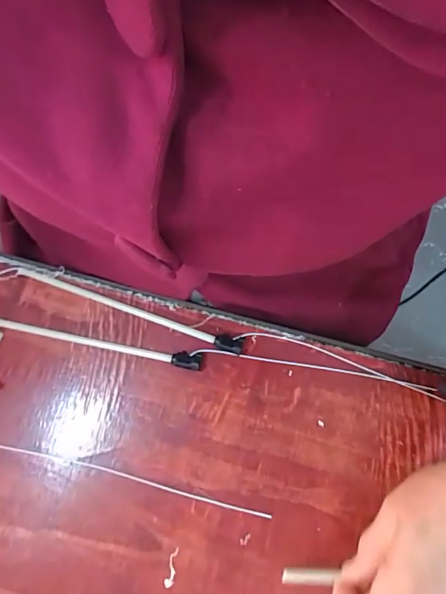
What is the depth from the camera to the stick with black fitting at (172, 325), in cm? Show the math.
Opposite edges: (18, 273), (242, 349)
True size across the line of sight ≈ 19.7 cm
Size in the image = √((242 − 18)² + (349 − 273)²) = 237 px
Focal length ≈ 410 px
Depth = focal length × true size ÷ size in the image = 410 × 19.7 ÷ 237 = 34.1 cm
